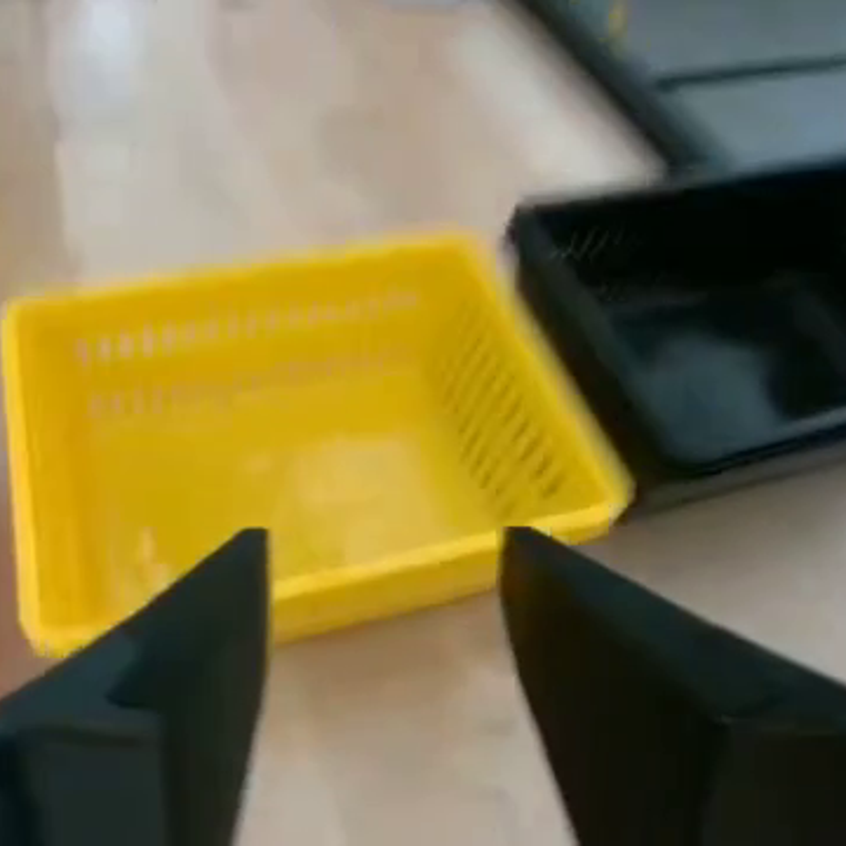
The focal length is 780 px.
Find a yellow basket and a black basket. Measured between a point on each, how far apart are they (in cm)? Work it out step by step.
Yellow basket: at (320, 398), depth ≈ 28.2 cm
Black basket: at (764, 313), depth ≈ 31.8 cm
Difference in the image plane ≈ 18.8 cm
Depth difference = 31.8 − 28.2 = 3.6 cm
Distance = √(difference in the image plane² + depth difference²) = √(18.8² + 3.6²) = 19.1 cm
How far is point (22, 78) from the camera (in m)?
0.410
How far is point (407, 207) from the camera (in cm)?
36.2
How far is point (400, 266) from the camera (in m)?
0.257
